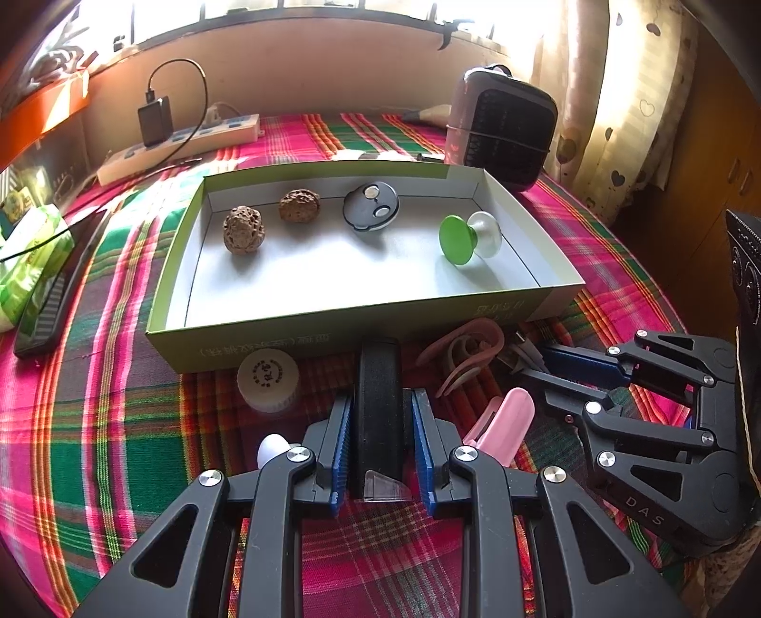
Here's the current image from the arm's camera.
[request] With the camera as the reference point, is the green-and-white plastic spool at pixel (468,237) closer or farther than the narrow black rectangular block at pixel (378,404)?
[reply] farther
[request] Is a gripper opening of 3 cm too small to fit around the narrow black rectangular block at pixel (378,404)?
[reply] no
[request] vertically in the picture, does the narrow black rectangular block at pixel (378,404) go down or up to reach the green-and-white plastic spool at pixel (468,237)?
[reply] up
